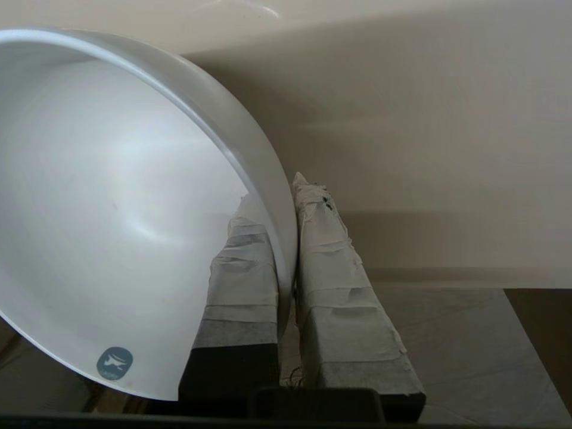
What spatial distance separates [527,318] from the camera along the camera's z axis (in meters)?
0.623

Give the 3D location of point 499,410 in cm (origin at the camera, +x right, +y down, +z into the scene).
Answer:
(86.4, 79.7, 161.7)

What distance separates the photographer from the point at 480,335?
1.417 metres

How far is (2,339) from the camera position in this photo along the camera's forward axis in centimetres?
105.2

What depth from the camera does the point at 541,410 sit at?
1594 millimetres

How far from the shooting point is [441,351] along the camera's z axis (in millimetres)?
1481

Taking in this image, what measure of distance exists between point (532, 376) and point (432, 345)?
15.59 inches

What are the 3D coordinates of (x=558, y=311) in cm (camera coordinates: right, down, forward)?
(34.4, 12.3, 51.2)

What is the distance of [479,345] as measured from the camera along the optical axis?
1.441 m

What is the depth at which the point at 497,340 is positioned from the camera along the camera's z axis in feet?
4.651

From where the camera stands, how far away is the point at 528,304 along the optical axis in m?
0.609

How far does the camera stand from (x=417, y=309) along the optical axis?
4.532 ft

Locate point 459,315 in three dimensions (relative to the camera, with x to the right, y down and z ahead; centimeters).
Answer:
(59.9, 35.1, 137.6)
